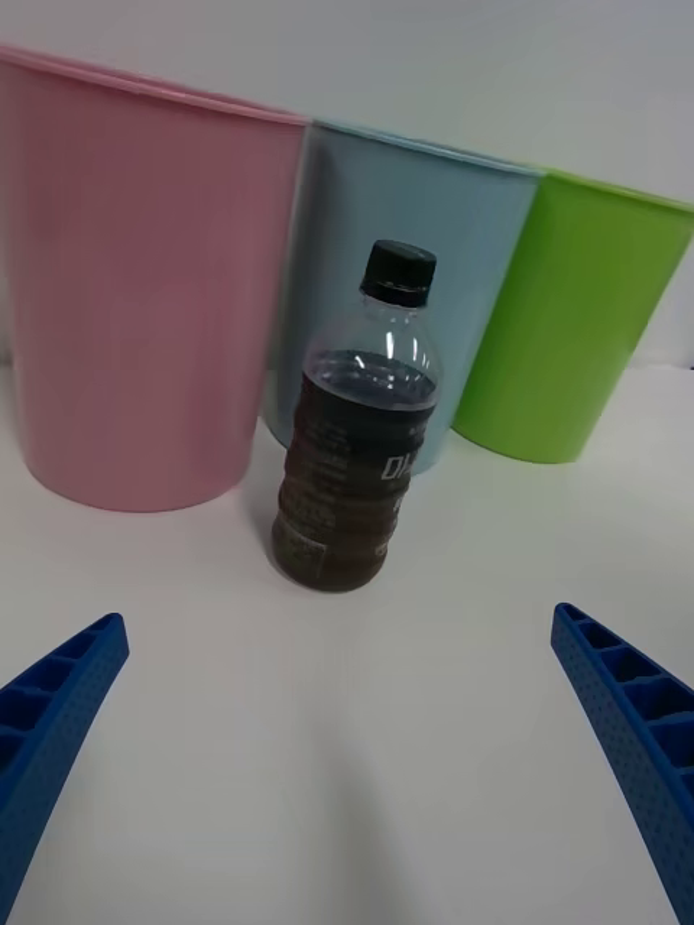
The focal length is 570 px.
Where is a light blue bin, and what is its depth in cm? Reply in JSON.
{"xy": [470, 224], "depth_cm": 33.5}
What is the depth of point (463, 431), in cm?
52.0
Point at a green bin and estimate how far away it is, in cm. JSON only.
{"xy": [580, 341], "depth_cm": 44.7}
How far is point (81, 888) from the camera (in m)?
0.179
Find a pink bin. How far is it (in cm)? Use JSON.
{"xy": [136, 291], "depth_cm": 27.3}
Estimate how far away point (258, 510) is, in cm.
37.3
